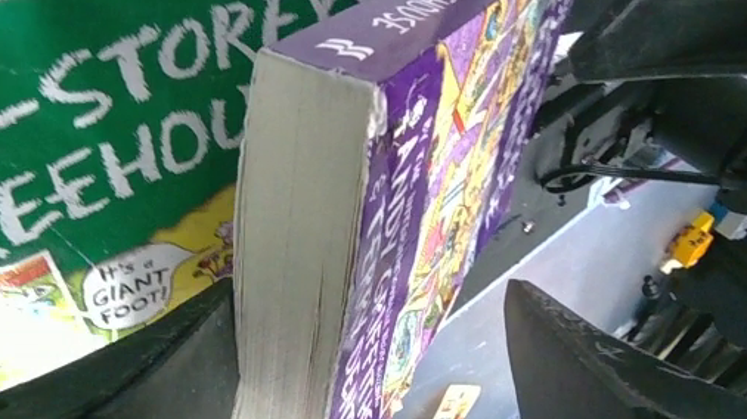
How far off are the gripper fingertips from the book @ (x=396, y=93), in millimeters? 57mm
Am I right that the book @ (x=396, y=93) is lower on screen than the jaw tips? no
